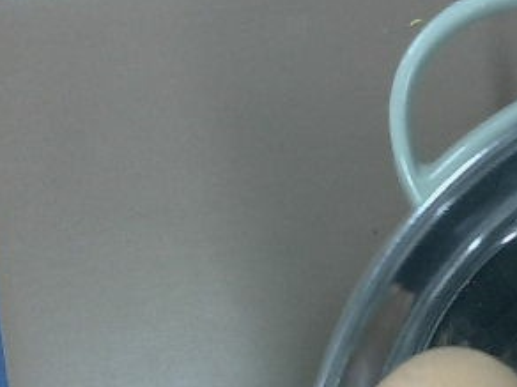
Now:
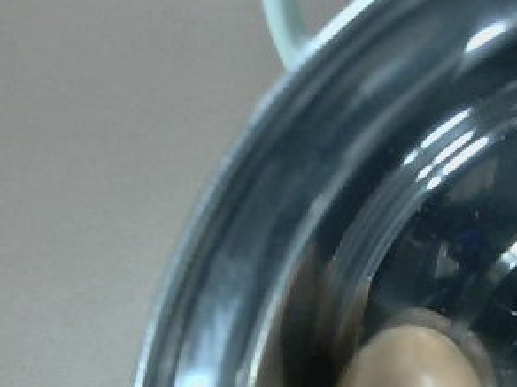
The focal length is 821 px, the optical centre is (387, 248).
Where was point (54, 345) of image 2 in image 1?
out of view
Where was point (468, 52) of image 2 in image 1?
out of view
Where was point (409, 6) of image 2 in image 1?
out of view
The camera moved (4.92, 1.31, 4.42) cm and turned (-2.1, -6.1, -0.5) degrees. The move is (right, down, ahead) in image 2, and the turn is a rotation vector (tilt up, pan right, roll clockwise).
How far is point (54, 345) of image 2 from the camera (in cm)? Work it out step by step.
In image 1: out of view, so can't triangulate
Estimated depth ~ 29.9 cm
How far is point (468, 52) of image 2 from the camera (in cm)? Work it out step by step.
In image 1: out of view, so can't triangulate
Estimated depth ~ 16.1 cm
